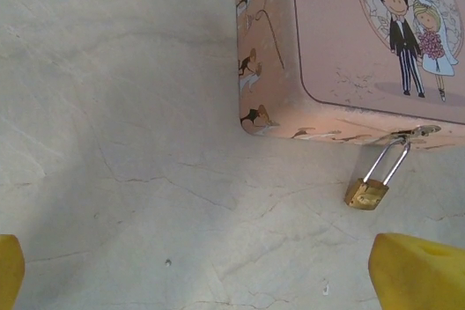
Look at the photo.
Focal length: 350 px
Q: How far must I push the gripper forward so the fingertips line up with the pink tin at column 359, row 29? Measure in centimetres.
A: about 18.5 centimetres
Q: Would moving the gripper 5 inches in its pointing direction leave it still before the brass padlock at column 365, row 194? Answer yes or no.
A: yes
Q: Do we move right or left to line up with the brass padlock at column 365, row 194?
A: right
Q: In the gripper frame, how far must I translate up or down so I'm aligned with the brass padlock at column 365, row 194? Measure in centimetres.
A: down by 11.2 centimetres
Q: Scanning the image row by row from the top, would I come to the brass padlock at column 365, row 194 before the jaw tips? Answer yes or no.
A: yes
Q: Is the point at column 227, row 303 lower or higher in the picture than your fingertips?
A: lower
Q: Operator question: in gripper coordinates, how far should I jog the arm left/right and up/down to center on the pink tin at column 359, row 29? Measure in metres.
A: right by 0.120 metres, up by 0.024 metres
